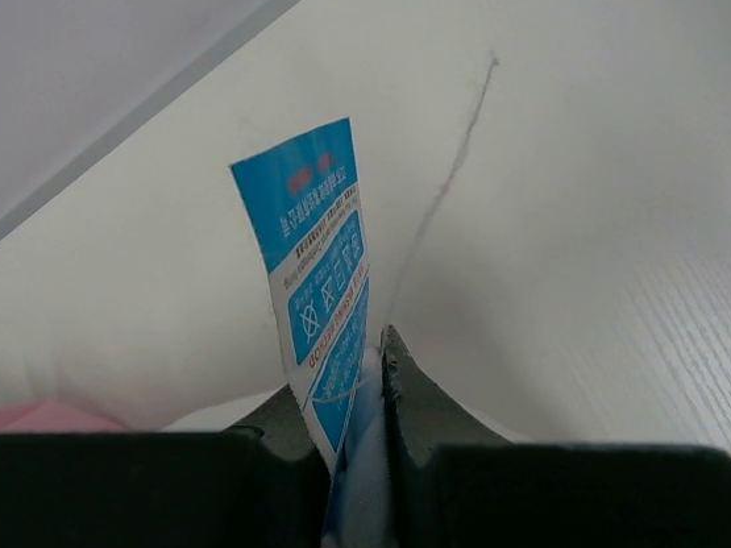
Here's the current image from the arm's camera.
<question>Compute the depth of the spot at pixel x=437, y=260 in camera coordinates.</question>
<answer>It's 35cm away.</answer>
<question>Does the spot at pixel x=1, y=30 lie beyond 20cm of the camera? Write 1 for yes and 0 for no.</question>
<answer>1</answer>
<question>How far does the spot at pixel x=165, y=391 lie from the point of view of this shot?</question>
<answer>Looks like 43cm.</answer>
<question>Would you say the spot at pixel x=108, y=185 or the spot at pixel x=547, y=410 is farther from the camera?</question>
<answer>The spot at pixel x=108, y=185 is farther.</answer>
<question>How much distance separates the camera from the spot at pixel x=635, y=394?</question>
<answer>It's about 30cm away.</answer>
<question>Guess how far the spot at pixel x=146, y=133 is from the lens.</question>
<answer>Its depth is about 47cm.</answer>
